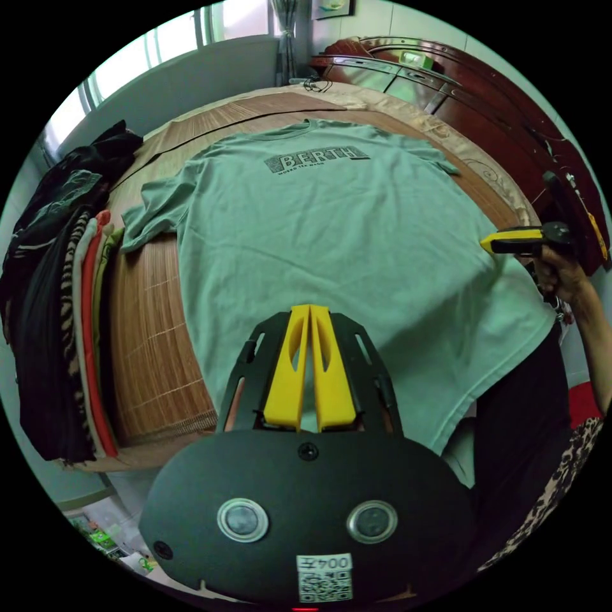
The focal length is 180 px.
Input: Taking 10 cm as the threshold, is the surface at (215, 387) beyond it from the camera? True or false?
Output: true
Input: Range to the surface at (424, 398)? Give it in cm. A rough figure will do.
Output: About 17 cm.
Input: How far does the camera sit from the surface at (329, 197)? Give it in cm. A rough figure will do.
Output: Around 24 cm.
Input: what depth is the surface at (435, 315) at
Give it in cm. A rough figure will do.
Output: About 18 cm from the camera.
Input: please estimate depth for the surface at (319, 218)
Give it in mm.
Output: Its depth is about 223 mm.
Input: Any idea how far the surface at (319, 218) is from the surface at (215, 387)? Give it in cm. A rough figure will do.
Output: 24 cm
